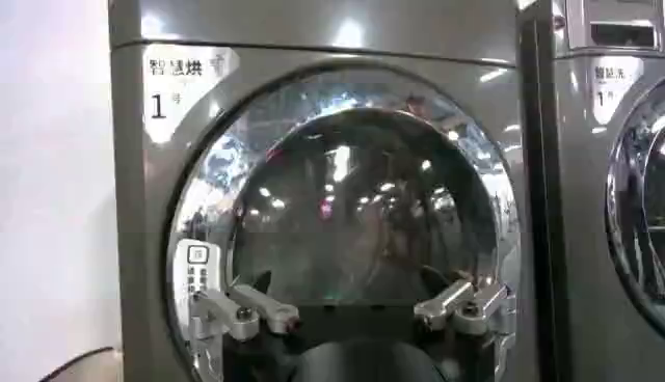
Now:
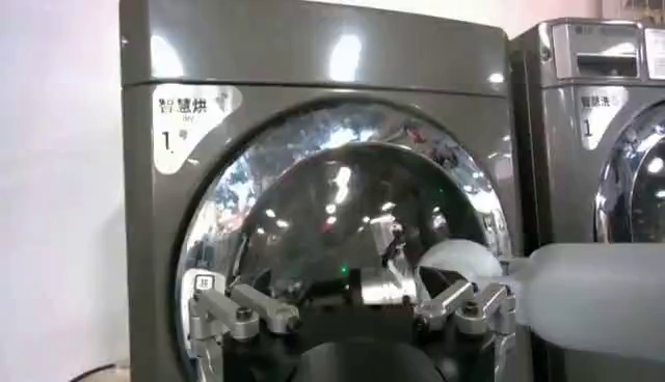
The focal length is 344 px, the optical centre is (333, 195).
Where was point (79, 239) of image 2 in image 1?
[73, 221]
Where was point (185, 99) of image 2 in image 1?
[178, 60]
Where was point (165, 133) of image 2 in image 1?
[156, 96]
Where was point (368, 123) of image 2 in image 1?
[372, 89]
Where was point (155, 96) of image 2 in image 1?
[146, 56]
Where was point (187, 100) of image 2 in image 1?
[180, 61]
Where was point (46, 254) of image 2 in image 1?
[39, 236]
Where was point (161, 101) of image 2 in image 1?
[152, 62]
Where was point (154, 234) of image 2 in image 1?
[145, 203]
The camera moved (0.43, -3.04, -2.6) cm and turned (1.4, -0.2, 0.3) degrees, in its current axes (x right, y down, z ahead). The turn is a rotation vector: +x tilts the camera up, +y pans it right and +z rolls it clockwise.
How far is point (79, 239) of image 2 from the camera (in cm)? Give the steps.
Same point in image 1: (73, 221)
Lens distortion: small
Corrected for the turn = (73, 221) rotated by (-1.4, 0.2, -0.3) degrees = (74, 231)
Disparity in y = 231 - 239 = -8 px, too small to triangulate
Depth by eye: about 113.1 cm
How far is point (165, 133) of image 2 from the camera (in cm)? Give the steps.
Same point in image 1: (156, 96)
Lens distortion: small
Corrected for the turn = (156, 96) rotated by (-1.4, 0.2, -0.3) degrees = (158, 106)
Disparity in y = 106 - 133 = -27 px
Pixels from centre = 106 - 195 = -89 px
Depth = (focal length * move down - pixels from centre * move ahead) / disparity = (344 * (-3.04) - (-89) * (-2.6)) / (-27) = (-1045.76 - 231.4) / (-27) = -1277.16 / (-27) = 47.3 cm
